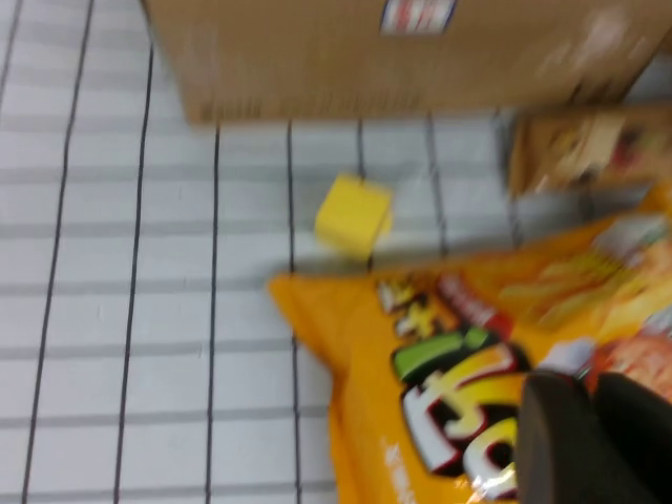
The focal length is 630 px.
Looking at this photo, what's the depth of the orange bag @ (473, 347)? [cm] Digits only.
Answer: 30.9
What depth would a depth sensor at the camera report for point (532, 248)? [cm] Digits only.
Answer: 38.0
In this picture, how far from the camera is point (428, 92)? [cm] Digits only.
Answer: 41.1
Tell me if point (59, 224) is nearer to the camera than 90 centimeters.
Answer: yes
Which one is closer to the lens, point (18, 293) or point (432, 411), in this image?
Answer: point (432, 411)
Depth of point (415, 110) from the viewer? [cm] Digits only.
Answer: 43.0
